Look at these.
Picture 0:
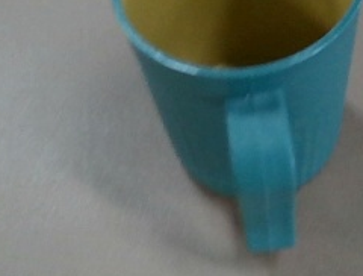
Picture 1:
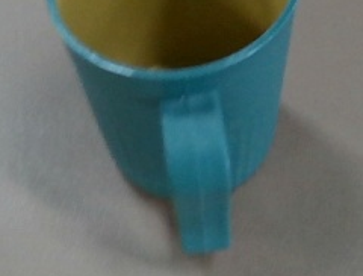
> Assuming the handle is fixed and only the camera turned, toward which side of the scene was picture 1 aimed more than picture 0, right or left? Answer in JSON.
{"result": "right"}
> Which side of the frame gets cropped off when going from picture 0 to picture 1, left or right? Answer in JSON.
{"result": "left"}
